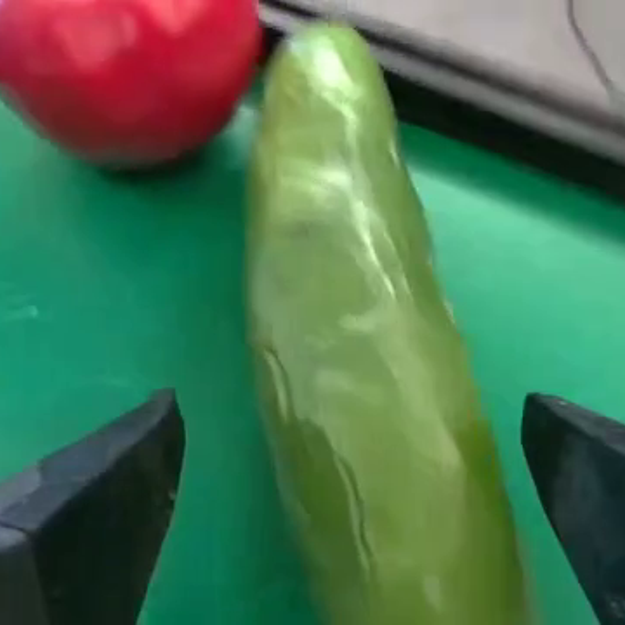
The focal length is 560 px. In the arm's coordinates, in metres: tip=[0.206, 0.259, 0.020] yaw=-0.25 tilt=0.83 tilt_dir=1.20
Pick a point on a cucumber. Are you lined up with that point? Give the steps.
Cucumber: pixel (363, 348)
Going straight down, the gripper lands at: (357, 416)
Offset right in the picture: about 0.000 m
Offset up in the picture: about 0.010 m
Picture right, in the arm's axes = (cos(yaw), sin(yaw)) = (cos(-0.25), sin(-0.25)) = (0.969, -0.247)
Picture up, in the arm's axes = (-sin(yaw), cos(yaw)) = (0.247, 0.969)
Move = offset right * picture right + offset up * picture up = 0.000 * (0.969, -0.247) + 0.010 * (0.247, 0.969) = (0.002, 0.010) m
Target = tip + move = (0.206, 0.259) + (0.002, 0.010) = (0.208, 0.269) m
Length of the move = sqrt(0.002^2 + 0.010^2) = 0.010 m
Lined up (within 0.02 m)? 0.010 < 0.02, so yes
